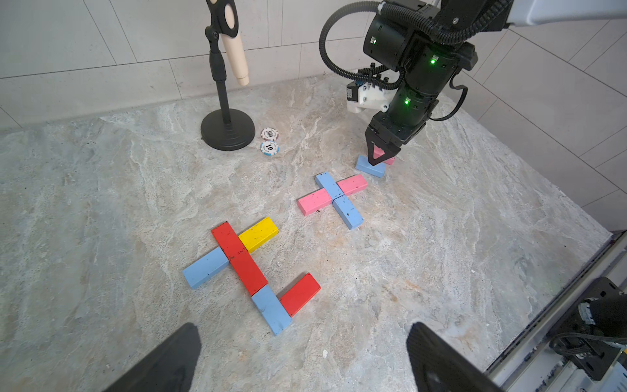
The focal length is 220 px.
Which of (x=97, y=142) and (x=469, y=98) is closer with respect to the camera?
(x=97, y=142)

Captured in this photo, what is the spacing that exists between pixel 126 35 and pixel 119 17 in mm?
27

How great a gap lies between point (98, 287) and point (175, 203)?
0.491ft

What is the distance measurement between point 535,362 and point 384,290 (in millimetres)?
236

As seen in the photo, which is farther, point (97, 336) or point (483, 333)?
point (483, 333)

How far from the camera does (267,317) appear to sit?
0.993 feet

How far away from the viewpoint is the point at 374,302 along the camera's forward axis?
346 millimetres

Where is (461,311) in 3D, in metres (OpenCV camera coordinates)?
(0.257, 0.163, 0.357)

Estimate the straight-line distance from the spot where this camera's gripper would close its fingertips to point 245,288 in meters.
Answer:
0.26

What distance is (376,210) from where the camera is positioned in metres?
0.44

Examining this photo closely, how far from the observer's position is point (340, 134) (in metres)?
0.54

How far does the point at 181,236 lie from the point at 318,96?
476 millimetres

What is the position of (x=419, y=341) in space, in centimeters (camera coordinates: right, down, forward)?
(4.4, 4.9, 8.4)

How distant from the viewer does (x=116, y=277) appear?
0.32m

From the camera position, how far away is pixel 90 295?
30.1cm

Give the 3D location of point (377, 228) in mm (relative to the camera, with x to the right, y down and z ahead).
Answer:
(140, 44, 418)

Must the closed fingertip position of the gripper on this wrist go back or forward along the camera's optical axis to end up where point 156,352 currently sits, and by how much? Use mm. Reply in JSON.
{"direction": "back", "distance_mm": 21}

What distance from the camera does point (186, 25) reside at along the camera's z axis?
1.491 feet

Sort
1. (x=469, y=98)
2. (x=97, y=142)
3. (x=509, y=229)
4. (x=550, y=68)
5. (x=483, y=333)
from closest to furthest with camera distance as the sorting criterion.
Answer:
(x=483, y=333) → (x=97, y=142) → (x=509, y=229) → (x=550, y=68) → (x=469, y=98)

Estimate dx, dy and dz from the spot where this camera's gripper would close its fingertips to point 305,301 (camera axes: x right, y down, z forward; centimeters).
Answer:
(0.1, 8.2, 22.5)

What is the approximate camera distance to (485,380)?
0.06 m

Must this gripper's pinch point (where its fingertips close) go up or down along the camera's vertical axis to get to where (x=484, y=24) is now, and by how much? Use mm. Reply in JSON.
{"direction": "up", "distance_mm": 231}

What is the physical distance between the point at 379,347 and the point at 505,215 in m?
0.41

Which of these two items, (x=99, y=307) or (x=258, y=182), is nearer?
(x=99, y=307)

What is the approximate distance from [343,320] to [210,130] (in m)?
0.42

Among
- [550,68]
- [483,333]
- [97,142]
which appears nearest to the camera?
[483,333]

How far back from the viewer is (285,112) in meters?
0.55
